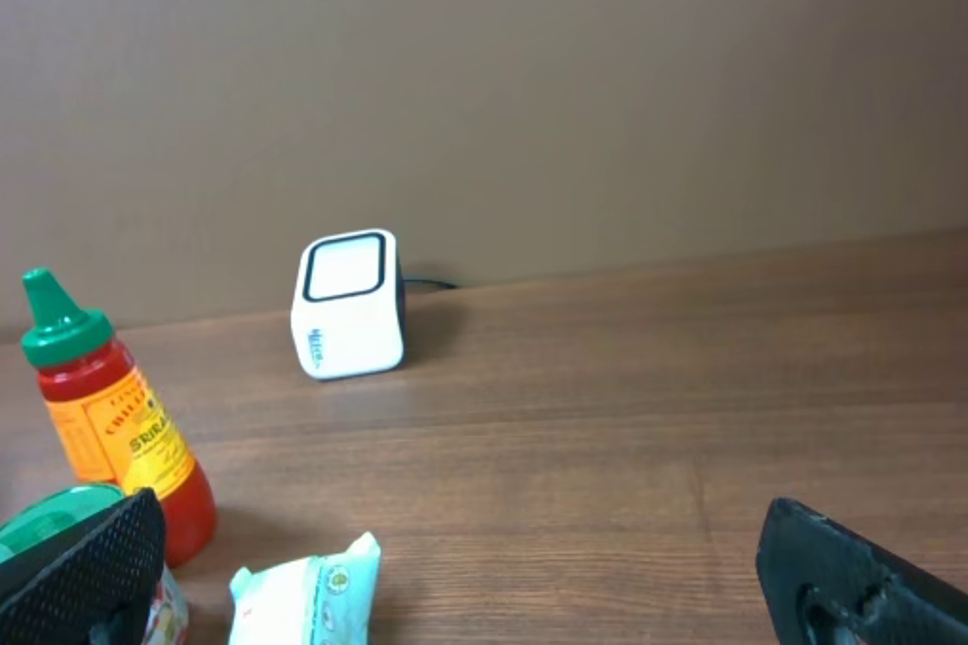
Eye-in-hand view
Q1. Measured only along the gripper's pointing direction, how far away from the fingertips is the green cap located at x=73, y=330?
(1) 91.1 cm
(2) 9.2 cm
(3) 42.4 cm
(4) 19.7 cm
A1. 4

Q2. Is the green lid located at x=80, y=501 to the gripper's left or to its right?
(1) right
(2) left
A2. 2

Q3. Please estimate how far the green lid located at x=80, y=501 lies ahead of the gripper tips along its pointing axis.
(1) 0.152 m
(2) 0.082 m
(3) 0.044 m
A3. 1

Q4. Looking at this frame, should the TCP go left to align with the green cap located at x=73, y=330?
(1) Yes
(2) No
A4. 1

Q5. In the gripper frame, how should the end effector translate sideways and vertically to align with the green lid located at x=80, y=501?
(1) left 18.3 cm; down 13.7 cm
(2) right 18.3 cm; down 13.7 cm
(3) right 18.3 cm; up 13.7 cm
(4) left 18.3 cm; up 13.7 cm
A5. 1

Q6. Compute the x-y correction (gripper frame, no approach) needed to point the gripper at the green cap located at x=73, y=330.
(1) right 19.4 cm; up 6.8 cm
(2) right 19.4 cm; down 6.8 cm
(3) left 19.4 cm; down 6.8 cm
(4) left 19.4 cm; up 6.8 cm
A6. 3

